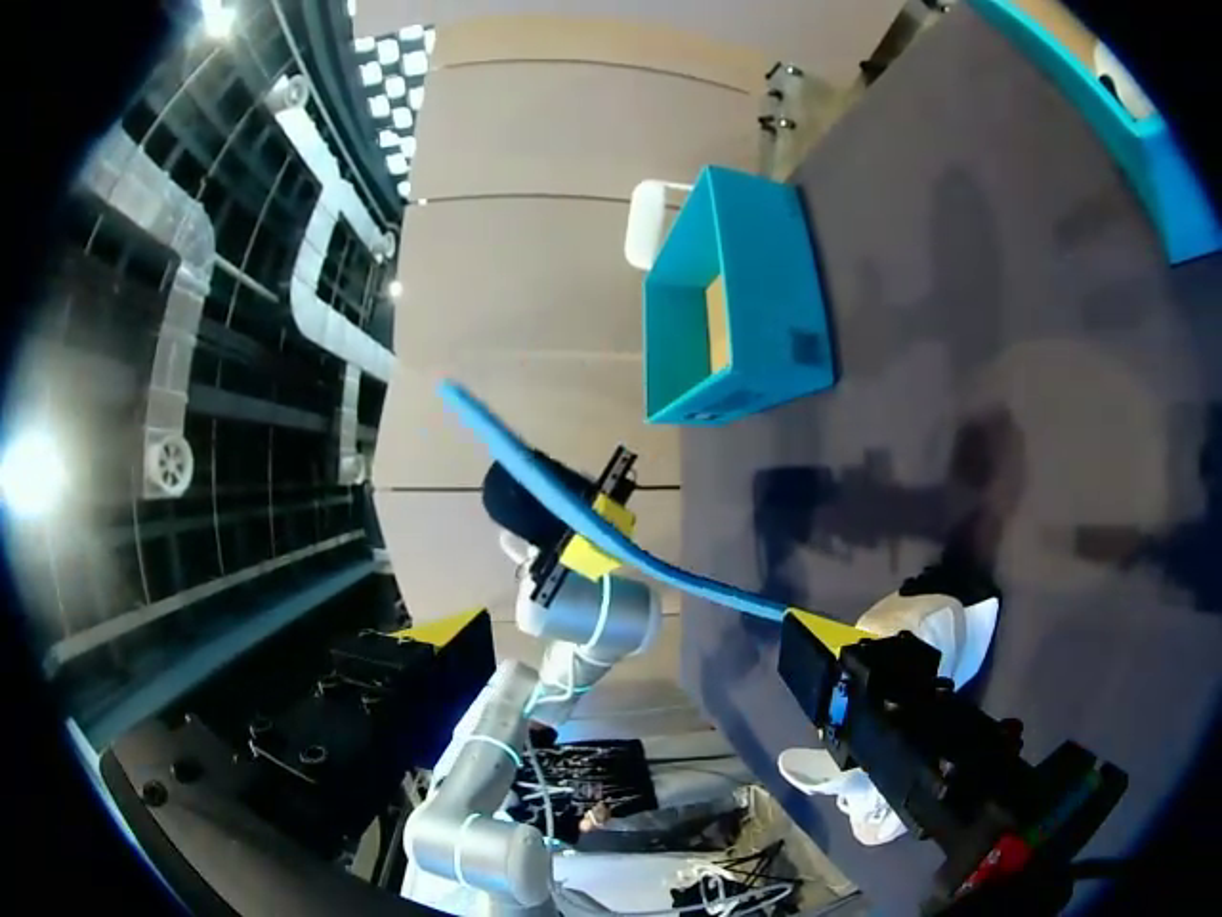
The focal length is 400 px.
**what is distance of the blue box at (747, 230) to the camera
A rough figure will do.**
16 inches

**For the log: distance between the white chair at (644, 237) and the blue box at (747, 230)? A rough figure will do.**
55 inches

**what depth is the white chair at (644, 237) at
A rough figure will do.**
62 inches

